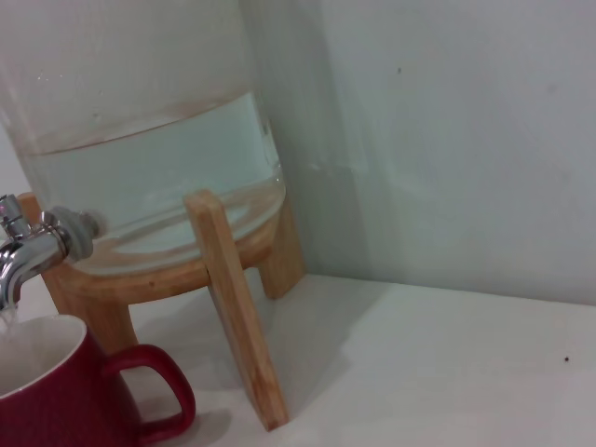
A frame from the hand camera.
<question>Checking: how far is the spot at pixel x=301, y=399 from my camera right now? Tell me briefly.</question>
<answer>Estimated at 35.2 centimetres.</answer>
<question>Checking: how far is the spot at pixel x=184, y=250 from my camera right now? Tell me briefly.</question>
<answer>Estimated at 31.6 centimetres.</answer>
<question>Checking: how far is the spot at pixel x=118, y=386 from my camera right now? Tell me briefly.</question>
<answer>Estimated at 31.4 centimetres.</answer>
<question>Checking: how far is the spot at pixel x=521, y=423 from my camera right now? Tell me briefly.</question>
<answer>Estimated at 29.7 centimetres.</answer>
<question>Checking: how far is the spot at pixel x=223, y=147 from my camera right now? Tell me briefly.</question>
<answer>Estimated at 31.8 centimetres.</answer>
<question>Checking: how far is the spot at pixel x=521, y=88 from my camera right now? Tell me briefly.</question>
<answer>Estimated at 34.1 centimetres.</answer>
